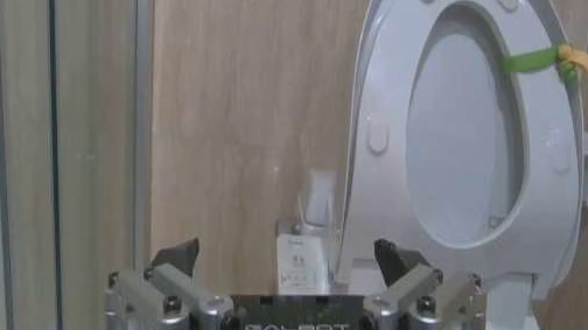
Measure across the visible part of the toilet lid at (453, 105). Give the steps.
Actual span: about 37.0 cm
Opposite edges: (354, 98), (581, 116)
Span in pixels = sqrt((581 - 354)^2 + (116 - 98)^2) = 228 px
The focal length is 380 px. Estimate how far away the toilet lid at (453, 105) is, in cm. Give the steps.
Depth = focal length * actual span / span in pixels = 380 * 37.0 / 228 = 61.7 cm
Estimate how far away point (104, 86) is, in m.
0.749
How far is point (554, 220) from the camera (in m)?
0.595
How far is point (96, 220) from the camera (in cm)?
74.6
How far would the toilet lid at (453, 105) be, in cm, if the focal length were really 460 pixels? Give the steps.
Depth = focal length * actual span / span in pixels = 460 * 37.0 / 228 = 74.6 cm
